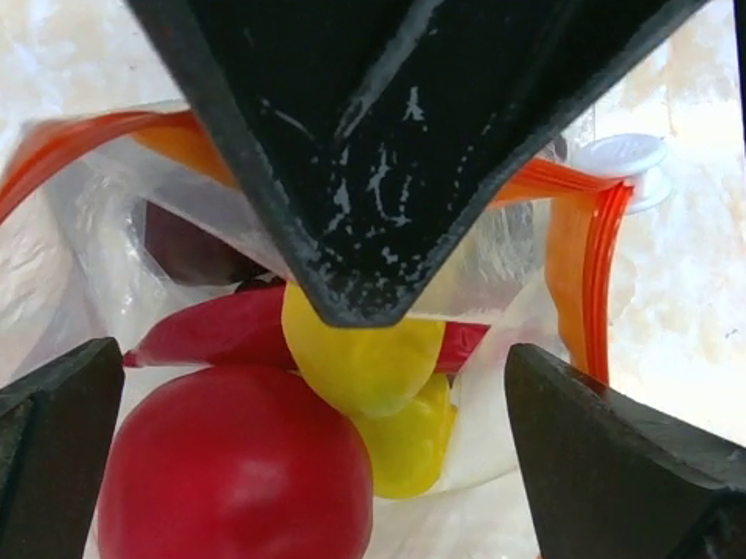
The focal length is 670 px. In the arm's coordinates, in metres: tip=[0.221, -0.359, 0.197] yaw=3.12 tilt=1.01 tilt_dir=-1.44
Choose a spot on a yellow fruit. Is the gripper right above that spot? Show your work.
Yellow fruit: pixel (367, 367)
Where the gripper would land: (392, 360)
Error right in the picture ≈ 0.009 m (measured in the arm's xy plane; from this camera angle, the point appears left of the landing spot)
Error up in the picture ≈ -0.002 m
Picture right, in the arm's axes = (cos(yaw), sin(yaw)) = (cos(3.12), sin(3.12)) = (-1.000, 0.022)
Picture up, in the arm's axes = (-sin(yaw), cos(yaw)) = (-0.022, -1.000)
Move = error right × picture right + error up × picture up = 0.009 × (-1.000, 0.022) + (-0.002) × (-0.022, -1.000) = (-0.009, 0.002) m
New position = tip + move = (0.221, -0.359) + (-0.009, 0.002) = (0.212, -0.357) m
Distance to move = √((-0.009)² + 0.002²) = 0.009 m
Lined up (within 0.02 m)? 0.009 < 0.02, so yes
